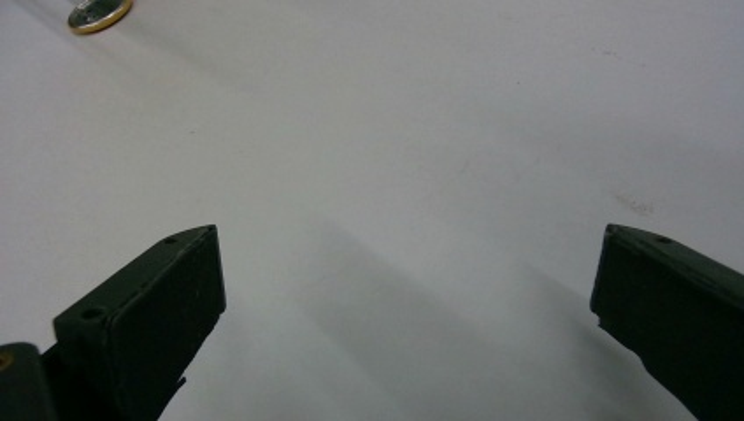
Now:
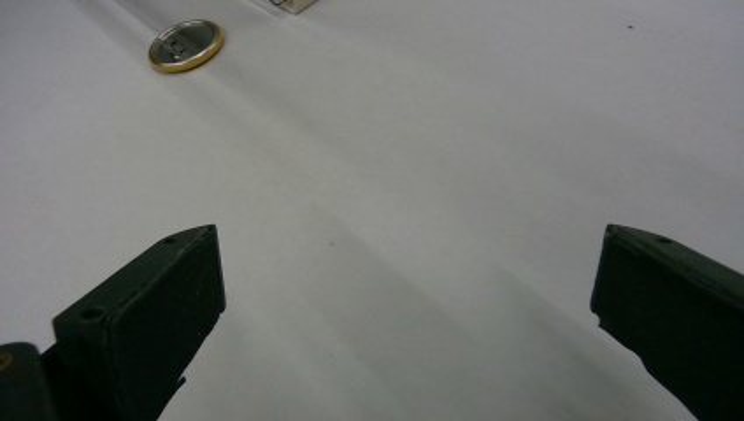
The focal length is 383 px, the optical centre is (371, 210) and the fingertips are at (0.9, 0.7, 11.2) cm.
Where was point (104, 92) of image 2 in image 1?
[29, 54]
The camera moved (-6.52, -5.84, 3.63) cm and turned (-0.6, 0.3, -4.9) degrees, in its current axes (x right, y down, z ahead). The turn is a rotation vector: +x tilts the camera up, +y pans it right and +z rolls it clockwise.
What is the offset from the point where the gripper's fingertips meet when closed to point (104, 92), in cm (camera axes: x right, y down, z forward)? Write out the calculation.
Same point in image 1: (29, 54)
Lens distortion: small
With the camera's turn undone = (29, 54) rotated by (0.6, -0.3, 4.9) degrees = (39, 20)
Disparity in y = 20 − 92 = -72 px
Pixels from centre = 20 − 210 = -190 px
Depth = (focal length × move down − pixels from centre × move ahead) ÷ disparity = (383 × (-5.84) − (-190) × 3.63) ÷ (-72) = (-2236.72 − (-689.7)) ÷ (-72) = -1547.02 ÷ (-72) = 21.5 cm
Right of the camera ≈ -15.2 cm
Down from the camera ≈ -6.7 cm
From the fingertips = (right, down, depth) − fingertips = (-15.2, -6.7, 21.5) − (0.9, 0.7, 11.2) = (-16.1, -7.4, 10.3) cm
Between the fingers? no
